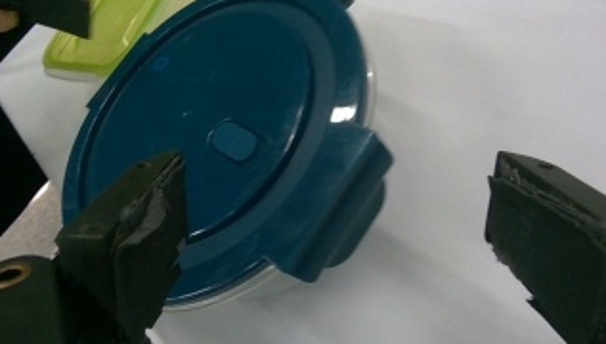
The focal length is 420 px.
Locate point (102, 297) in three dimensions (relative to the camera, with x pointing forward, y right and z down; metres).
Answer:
(0.065, -0.031, 0.019)

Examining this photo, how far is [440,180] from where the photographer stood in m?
0.184

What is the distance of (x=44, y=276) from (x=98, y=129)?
150 millimetres

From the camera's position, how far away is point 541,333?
0.146 metres

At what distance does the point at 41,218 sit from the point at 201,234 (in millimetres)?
1537

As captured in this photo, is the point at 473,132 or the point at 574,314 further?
the point at 473,132

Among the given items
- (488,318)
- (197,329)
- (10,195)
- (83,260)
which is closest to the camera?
(83,260)

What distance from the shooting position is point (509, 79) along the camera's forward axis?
0.188m

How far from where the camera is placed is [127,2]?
29.0 centimetres

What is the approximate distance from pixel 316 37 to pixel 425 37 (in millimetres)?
90

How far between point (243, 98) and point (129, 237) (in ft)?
0.319

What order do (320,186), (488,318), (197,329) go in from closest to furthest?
1. (320,186)
2. (488,318)
3. (197,329)

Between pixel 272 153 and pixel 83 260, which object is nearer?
pixel 83 260

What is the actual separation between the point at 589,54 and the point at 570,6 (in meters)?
0.029

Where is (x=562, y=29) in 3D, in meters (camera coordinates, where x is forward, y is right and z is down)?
(0.186, 0.118, -0.065)

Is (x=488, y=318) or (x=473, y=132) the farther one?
(x=473, y=132)

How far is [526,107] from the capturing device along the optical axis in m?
0.179

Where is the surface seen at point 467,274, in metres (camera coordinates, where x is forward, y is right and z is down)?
(0.164, 0.064, 0.040)

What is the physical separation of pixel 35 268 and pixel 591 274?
0.284ft

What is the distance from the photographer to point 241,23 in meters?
0.178

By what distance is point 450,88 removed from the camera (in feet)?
0.655

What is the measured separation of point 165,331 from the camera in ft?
0.708

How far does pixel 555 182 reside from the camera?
0.078m
